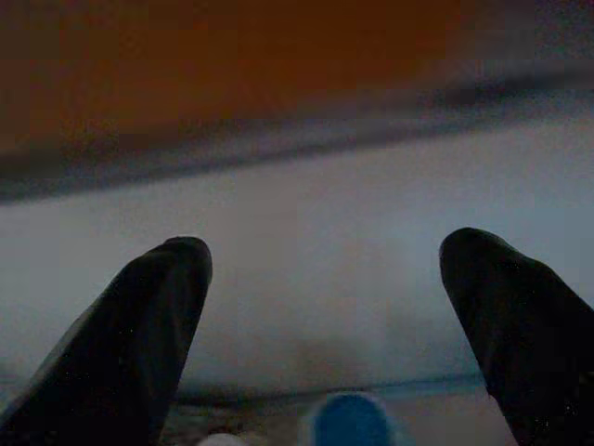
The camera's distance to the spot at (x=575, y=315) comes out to 2.5 inches.
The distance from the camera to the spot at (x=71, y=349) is 2.3 inches.
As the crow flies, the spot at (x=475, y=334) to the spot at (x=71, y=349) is 3.2 inches.
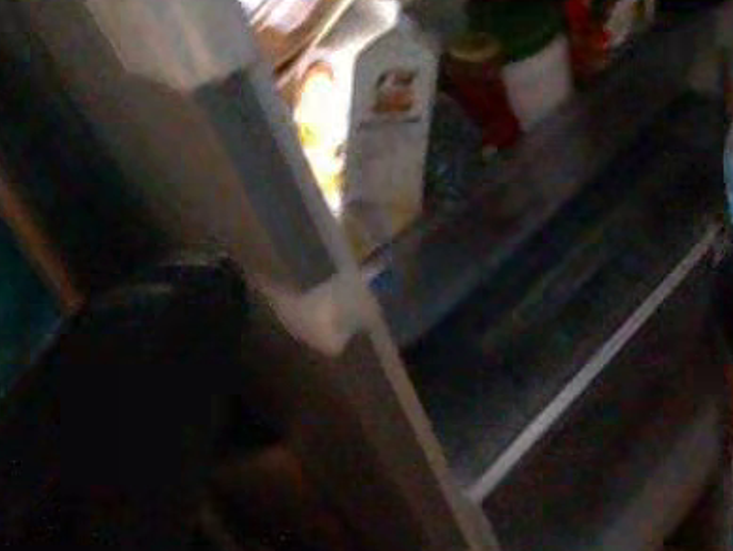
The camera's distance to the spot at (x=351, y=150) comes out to 18.3 inches.
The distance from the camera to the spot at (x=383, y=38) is 17.2 inches.
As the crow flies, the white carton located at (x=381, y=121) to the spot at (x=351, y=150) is 1.0 inches.
